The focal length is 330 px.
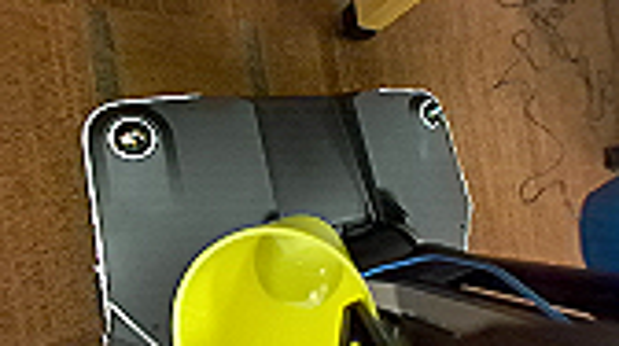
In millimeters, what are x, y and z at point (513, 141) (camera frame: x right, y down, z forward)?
(772, -119, 1261)

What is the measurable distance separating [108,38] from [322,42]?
512 millimetres

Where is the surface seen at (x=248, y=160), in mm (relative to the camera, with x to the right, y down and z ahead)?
(-89, -19, 493)

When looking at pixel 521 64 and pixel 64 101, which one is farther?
pixel 521 64

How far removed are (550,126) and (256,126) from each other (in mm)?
1399

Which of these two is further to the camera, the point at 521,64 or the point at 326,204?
the point at 521,64

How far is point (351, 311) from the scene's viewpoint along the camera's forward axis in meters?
0.14

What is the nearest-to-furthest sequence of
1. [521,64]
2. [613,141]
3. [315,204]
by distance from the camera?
[315,204]
[521,64]
[613,141]

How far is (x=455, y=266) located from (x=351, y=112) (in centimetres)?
34.7

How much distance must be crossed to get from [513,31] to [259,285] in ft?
5.16

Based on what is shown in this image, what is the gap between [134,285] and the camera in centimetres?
40.8

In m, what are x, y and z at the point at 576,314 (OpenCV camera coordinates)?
(0.191, 0.101, 0.238)

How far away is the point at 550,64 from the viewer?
1.44m

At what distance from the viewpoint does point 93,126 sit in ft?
1.38

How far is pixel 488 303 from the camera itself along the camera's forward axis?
0.852ft

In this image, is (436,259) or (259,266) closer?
(259,266)

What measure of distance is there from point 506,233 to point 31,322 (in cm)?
133.0

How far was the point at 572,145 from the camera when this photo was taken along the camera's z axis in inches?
56.66

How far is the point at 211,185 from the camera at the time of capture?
465 millimetres

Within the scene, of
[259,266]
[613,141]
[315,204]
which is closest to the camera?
[259,266]

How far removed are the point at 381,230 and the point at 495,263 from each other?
0.21 meters

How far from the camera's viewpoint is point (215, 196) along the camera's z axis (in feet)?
1.52

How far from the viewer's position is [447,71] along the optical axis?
113.8 centimetres
